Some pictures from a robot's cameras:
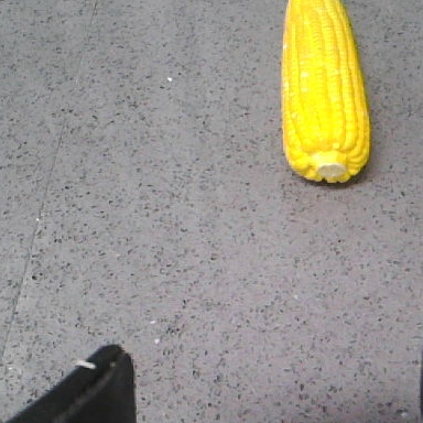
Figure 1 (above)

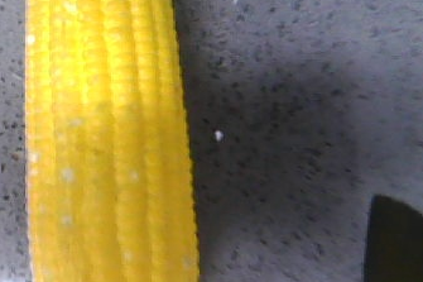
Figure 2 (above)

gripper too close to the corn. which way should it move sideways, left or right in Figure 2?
right

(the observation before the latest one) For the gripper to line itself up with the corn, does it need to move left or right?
right

